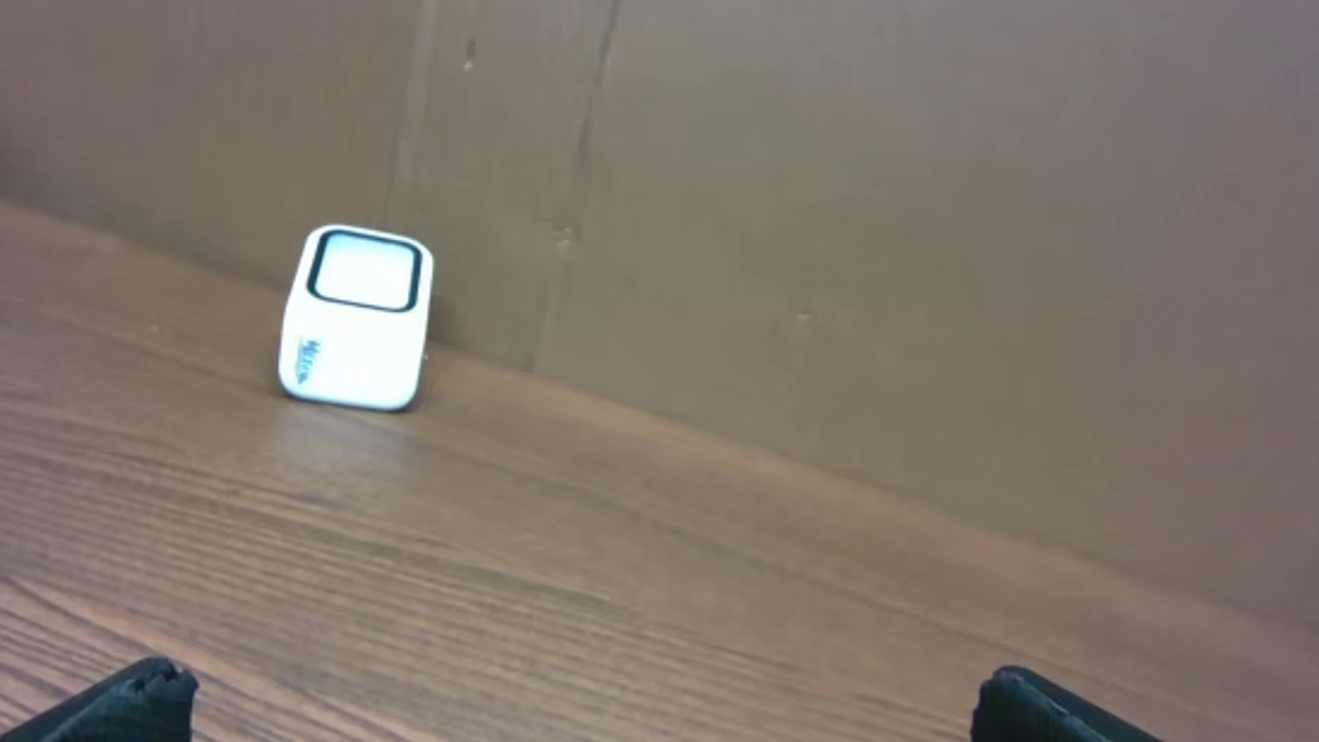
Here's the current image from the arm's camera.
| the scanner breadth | 8.9 centimetres |
